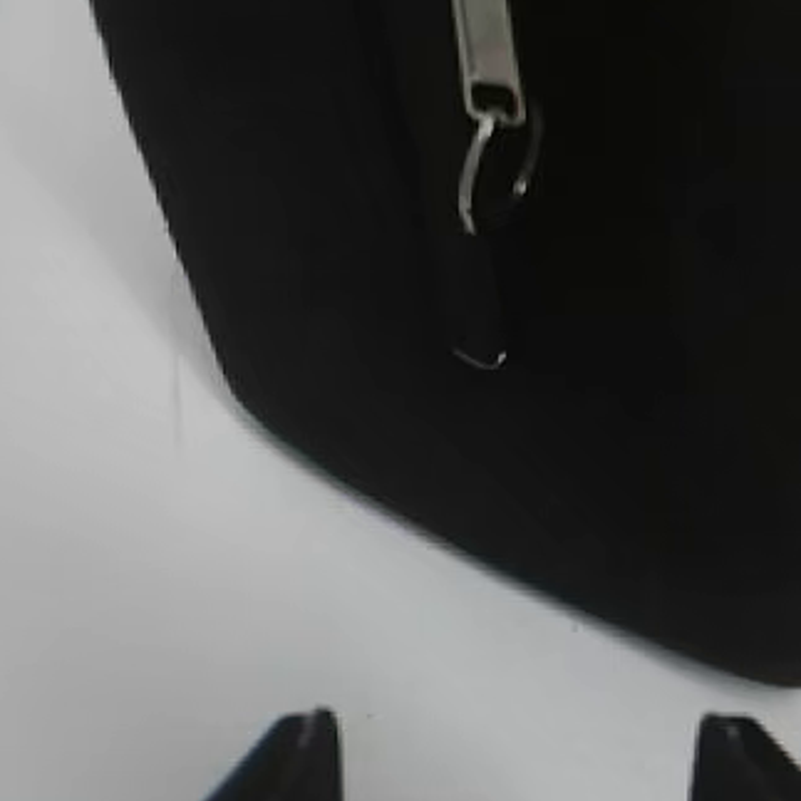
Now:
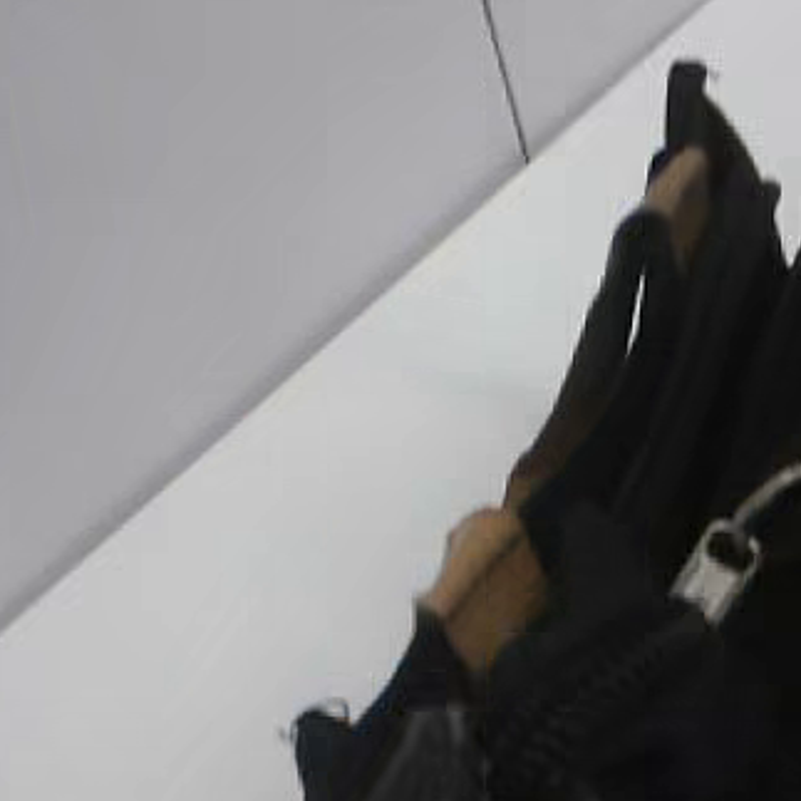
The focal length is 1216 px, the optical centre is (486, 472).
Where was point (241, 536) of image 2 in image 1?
out of view
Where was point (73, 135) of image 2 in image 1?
out of view
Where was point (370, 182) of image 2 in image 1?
out of view
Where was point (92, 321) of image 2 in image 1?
out of view
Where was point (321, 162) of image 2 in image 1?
out of view
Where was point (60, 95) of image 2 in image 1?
out of view
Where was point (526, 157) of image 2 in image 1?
out of view
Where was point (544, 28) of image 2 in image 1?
out of view
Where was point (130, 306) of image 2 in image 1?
out of view
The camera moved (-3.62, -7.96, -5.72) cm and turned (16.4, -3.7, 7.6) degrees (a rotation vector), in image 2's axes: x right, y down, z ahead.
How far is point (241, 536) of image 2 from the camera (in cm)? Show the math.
In image 1: out of view, so can't triangulate
Depth ≈ 53.3 cm
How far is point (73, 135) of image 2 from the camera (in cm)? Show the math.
In image 1: out of view, so can't triangulate
Depth ≈ 49.2 cm
